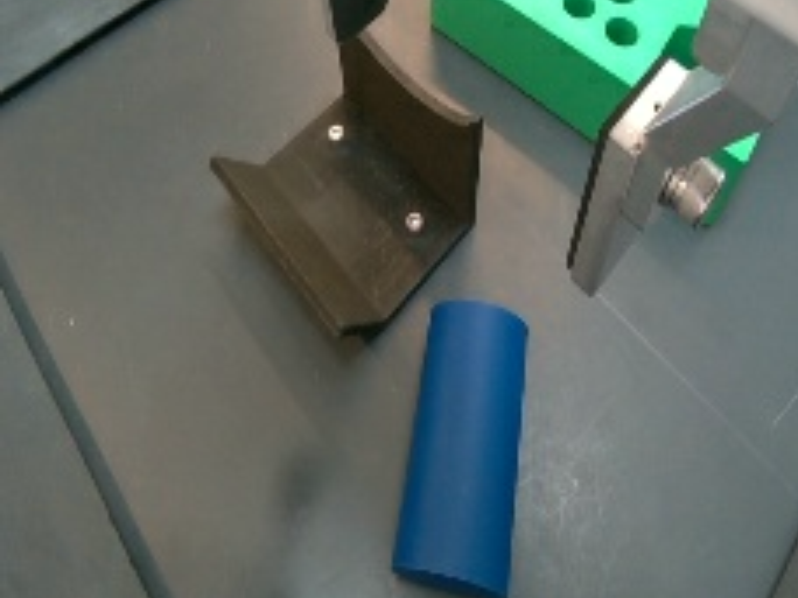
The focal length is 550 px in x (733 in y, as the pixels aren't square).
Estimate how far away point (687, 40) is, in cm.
35.9
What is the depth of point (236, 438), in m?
0.287
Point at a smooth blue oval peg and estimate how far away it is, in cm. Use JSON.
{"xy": [456, 522], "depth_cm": 23.5}
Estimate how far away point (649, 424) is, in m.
0.290
